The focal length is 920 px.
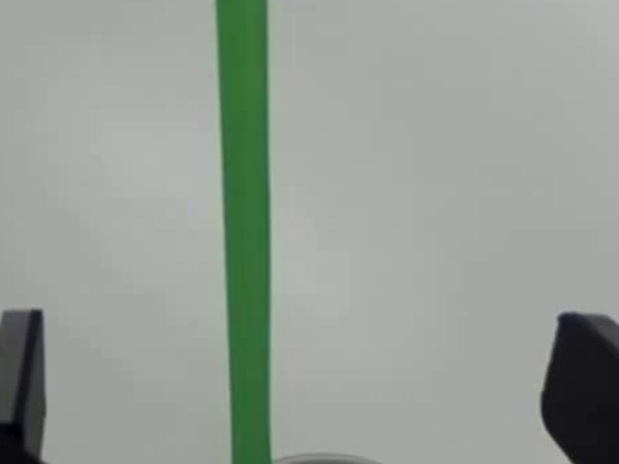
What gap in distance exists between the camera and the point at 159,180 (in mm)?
367

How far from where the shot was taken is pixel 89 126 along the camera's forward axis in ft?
1.202

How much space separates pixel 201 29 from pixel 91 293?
0.518 ft

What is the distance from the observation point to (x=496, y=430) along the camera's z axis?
371 mm

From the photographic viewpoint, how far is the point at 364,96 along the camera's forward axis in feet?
1.469

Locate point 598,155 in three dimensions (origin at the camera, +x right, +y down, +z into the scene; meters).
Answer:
(0.137, -0.038, 0.496)

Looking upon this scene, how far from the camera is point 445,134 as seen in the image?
17.96 inches

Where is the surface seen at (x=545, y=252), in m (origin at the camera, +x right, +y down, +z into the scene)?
(0.100, 0.009, 0.439)

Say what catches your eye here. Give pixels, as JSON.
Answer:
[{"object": "straw", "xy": [246, 81]}]

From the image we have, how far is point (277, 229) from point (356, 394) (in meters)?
0.073

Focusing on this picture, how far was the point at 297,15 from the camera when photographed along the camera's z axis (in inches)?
18.20

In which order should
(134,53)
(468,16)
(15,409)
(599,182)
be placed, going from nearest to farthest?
(15,409), (134,53), (599,182), (468,16)

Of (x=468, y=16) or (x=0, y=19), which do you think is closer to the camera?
(x=0, y=19)

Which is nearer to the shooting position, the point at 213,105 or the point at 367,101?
the point at 213,105

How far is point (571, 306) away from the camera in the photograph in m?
0.425

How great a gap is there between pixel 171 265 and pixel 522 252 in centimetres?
16.5

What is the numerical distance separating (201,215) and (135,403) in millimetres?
89

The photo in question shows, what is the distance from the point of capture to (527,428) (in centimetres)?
37.7
